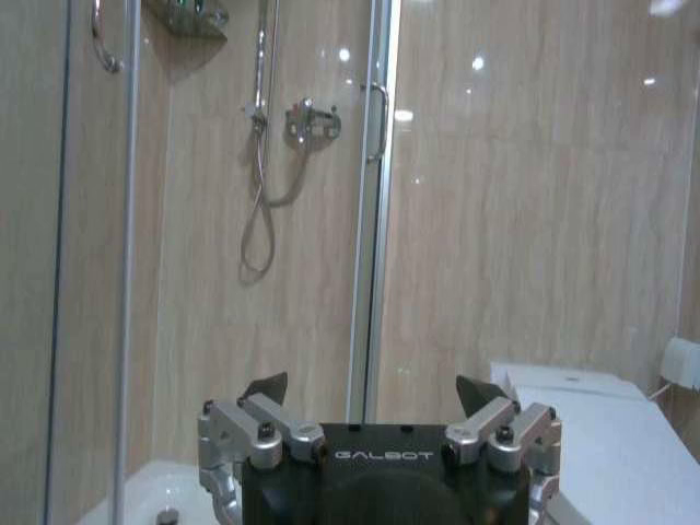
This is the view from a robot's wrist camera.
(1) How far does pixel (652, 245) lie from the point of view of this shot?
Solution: 1.32 meters
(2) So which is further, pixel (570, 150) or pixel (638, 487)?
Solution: pixel (570, 150)
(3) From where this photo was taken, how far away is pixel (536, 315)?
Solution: 1.34 meters
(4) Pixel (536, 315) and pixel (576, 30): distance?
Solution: 0.82 meters
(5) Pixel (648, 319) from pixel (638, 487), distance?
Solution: 0.75 meters
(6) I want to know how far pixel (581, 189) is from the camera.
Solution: 1.34 meters
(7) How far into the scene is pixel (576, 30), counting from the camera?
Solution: 1.34 meters
